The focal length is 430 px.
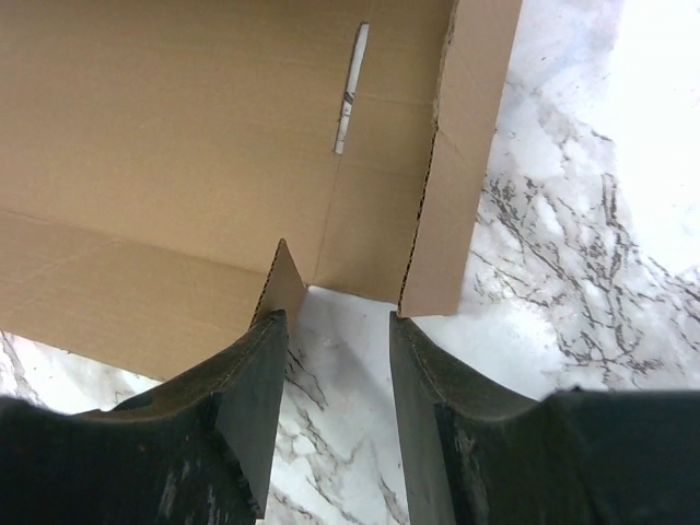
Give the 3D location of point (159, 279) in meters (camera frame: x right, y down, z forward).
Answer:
(-0.095, 0.007, 0.209)

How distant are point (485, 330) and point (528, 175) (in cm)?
6.7

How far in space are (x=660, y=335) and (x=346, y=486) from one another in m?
0.146

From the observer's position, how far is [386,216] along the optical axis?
0.623 feet

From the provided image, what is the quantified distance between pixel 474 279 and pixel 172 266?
0.143m

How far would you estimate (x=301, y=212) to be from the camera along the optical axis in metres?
0.198

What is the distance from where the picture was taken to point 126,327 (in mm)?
204

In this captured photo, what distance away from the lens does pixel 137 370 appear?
0.197 meters

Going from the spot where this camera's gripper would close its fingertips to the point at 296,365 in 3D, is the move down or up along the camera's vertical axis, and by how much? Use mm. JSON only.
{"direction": "down", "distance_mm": 27}

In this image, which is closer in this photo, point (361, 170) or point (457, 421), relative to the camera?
point (457, 421)

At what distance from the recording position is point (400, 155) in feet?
0.619

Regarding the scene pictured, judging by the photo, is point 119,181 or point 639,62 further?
point 119,181

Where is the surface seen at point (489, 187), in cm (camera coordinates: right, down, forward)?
(5.7, -3.3, 18.1)

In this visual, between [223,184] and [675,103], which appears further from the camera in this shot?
[223,184]

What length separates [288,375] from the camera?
199mm

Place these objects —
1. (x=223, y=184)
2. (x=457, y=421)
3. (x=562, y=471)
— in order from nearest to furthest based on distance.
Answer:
(x=562, y=471) < (x=457, y=421) < (x=223, y=184)

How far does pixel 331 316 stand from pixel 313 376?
29 millimetres

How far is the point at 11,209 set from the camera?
23.3 cm

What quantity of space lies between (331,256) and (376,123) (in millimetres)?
63

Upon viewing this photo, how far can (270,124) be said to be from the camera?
202 millimetres

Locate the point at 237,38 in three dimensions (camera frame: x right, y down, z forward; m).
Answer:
(-0.056, -0.109, 0.205)

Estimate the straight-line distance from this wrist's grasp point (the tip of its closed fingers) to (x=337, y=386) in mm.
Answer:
57

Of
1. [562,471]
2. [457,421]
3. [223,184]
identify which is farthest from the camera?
[223,184]

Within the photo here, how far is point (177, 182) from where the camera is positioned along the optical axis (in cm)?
21.2

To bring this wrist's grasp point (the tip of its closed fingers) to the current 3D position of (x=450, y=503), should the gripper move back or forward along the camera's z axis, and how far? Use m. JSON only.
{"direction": "back", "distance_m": 0.085}

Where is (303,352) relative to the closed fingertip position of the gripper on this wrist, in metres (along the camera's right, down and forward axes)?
(-0.017, 0.021, 0.048)

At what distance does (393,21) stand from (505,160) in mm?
80
